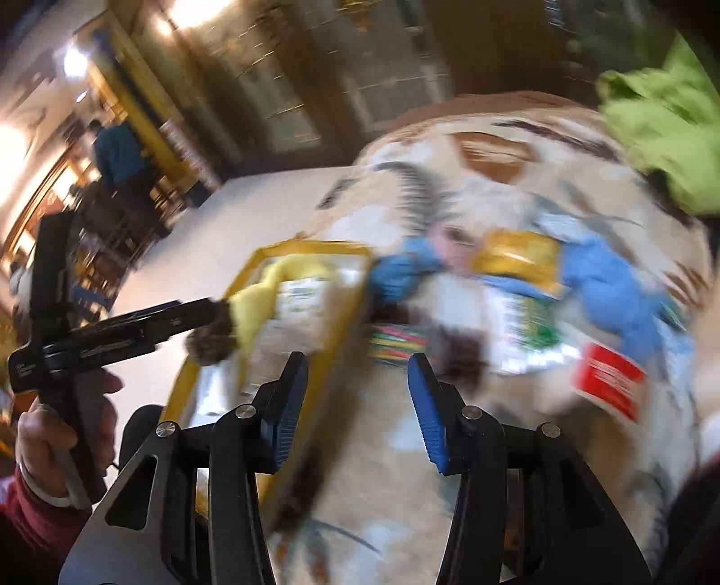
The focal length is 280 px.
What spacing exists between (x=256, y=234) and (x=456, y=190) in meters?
1.23

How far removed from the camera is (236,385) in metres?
0.26

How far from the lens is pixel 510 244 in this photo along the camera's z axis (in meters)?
0.20

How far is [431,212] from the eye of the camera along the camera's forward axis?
0.30m

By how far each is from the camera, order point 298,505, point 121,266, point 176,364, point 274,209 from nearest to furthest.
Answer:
1. point 298,505
2. point 176,364
3. point 274,209
4. point 121,266

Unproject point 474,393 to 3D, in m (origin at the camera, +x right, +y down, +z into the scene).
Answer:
(0.088, 0.074, 0.186)

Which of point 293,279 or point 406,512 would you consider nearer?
point 406,512

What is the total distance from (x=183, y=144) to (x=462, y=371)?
8.644 ft

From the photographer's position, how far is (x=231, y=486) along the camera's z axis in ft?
0.16

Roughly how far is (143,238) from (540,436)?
3.26 m

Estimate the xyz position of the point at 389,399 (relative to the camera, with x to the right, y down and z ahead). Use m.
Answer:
(0.026, 0.085, 0.212)

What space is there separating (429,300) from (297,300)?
4.91 inches

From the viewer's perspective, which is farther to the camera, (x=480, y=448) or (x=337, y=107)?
(x=337, y=107)

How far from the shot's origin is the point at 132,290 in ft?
6.24

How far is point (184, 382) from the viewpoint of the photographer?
0.28 meters

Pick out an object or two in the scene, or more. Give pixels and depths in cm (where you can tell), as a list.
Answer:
- blue cloth (617, 288)
- bed (405, 486): 16.6 cm

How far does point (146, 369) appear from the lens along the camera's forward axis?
3.765 feet

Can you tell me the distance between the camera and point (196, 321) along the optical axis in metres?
0.16
